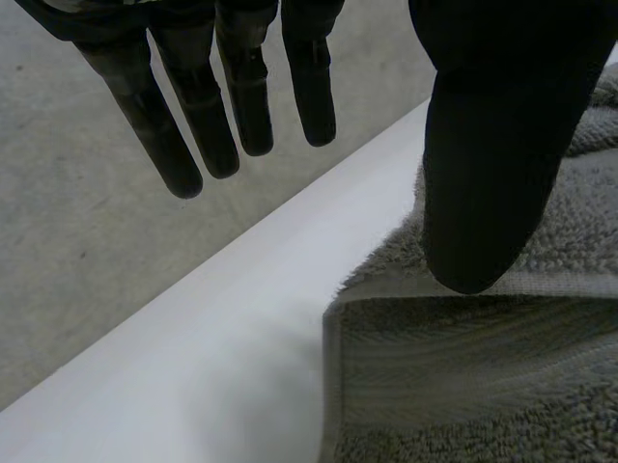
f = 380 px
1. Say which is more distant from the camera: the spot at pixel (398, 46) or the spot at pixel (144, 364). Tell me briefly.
The more distant is the spot at pixel (398, 46).
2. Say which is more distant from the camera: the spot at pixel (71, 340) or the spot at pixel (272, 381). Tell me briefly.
The more distant is the spot at pixel (71, 340).
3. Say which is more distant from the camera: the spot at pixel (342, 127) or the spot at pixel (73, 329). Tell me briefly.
The more distant is the spot at pixel (342, 127).
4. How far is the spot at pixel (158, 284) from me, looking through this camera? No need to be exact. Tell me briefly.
Around 21 inches.
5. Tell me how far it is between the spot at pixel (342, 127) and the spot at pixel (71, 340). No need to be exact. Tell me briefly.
Best guess: 21 inches.
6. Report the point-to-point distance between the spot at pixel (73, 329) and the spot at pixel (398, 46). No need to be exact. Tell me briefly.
It comes to 30 inches.
